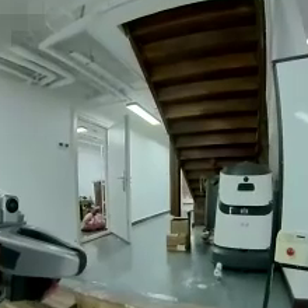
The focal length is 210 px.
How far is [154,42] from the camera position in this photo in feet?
7.319

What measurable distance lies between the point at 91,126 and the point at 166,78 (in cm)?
196.7

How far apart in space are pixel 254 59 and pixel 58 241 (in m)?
2.435

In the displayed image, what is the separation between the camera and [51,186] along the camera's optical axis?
2.632 meters

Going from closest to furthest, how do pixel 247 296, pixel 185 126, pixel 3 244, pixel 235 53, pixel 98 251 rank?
pixel 3 244, pixel 247 296, pixel 235 53, pixel 98 251, pixel 185 126

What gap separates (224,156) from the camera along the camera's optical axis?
10.259 ft

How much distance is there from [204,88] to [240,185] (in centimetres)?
120.1

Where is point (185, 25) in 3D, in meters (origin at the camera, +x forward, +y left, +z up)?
(1.988, -0.291, 1.253)

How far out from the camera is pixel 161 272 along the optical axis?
1.855m

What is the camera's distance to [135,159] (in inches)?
171.22

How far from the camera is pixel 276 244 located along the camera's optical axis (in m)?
0.679

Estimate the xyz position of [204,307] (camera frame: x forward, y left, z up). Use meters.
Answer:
(1.196, -0.364, -1.057)

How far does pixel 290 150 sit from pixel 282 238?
14.14 inches

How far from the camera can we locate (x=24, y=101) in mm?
2438

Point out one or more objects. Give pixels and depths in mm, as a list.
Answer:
- eraser (294, 248): 622 mm

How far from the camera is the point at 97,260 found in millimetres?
2215

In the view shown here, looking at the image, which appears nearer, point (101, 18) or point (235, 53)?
point (101, 18)

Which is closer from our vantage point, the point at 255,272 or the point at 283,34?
the point at 283,34
